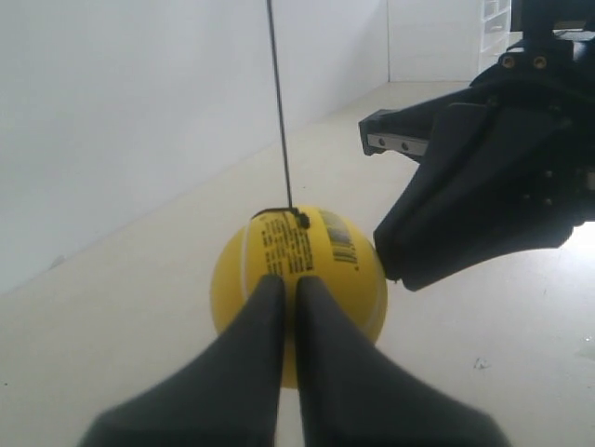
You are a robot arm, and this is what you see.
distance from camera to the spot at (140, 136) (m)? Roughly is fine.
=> Depth: 0.63 m.
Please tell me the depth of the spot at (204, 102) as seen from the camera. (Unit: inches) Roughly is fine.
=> The depth is 28 in.
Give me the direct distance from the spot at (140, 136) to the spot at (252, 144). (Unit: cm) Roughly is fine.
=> approx 23 cm
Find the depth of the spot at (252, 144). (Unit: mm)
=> Approximately 821 mm.
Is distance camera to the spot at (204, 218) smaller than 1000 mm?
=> Yes.
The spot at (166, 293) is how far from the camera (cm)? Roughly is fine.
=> 49 cm.
